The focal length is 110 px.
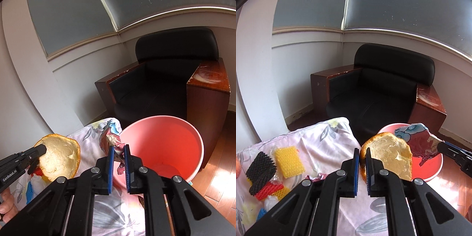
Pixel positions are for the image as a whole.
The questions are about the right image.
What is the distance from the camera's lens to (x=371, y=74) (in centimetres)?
99.8

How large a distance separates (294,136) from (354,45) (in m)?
1.348

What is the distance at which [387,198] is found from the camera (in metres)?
0.056

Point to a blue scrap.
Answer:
(261,213)

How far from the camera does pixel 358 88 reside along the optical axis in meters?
1.033

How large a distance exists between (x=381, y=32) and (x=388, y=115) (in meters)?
0.930

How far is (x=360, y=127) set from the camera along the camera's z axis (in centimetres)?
64.4

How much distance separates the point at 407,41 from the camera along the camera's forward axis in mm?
839

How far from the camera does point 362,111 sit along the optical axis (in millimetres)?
714

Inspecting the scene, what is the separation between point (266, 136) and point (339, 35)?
1.340m

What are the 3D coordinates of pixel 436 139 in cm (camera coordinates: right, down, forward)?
(14.2, 3.5, 15.2)

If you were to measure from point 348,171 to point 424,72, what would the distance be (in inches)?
40.83

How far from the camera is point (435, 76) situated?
865 mm

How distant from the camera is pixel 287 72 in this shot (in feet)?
2.859

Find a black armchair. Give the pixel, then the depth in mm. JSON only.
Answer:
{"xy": [381, 94], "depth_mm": 973}

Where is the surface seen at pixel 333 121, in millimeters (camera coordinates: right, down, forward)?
(-71, 12, 387)

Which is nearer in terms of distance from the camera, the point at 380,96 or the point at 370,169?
the point at 370,169

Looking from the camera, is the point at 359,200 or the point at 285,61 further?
the point at 285,61
